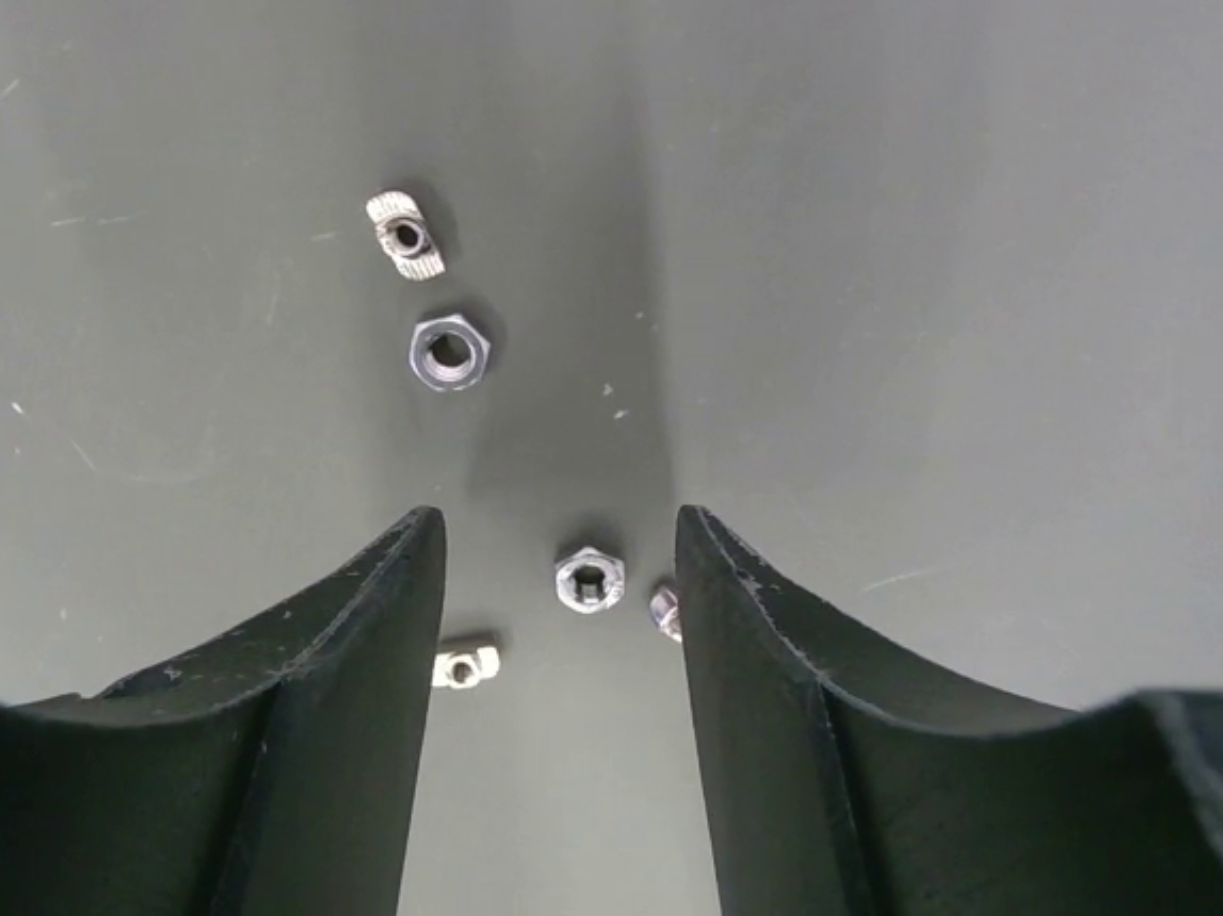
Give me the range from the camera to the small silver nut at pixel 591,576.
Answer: 17 cm
